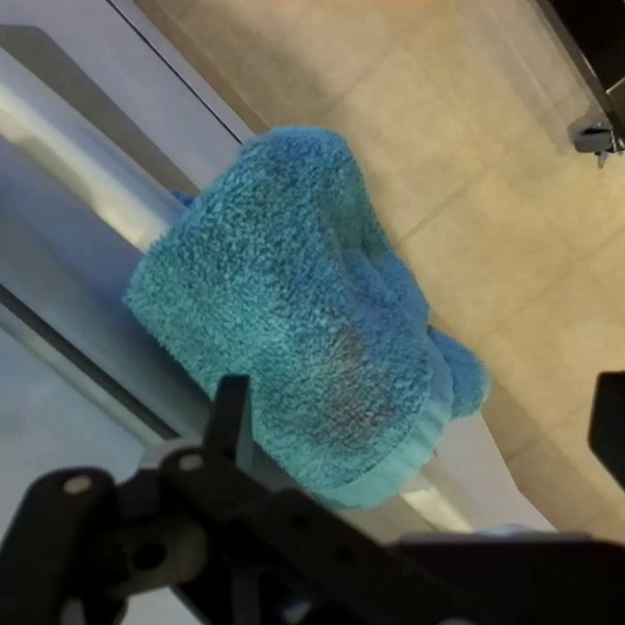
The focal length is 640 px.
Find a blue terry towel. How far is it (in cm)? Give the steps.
Pixel: (275, 296)
Edges: (203, 193), (440, 433)
Apparent size = sqrt((440 - 203)^2 + (433 - 193)^2) = 337 px
Real size: about 11.2 cm
Depth = focal length * real size / apparent size = 640 * 11.2 / 337 = 21.3 cm
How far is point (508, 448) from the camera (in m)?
1.104
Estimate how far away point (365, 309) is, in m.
0.223
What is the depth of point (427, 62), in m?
0.883
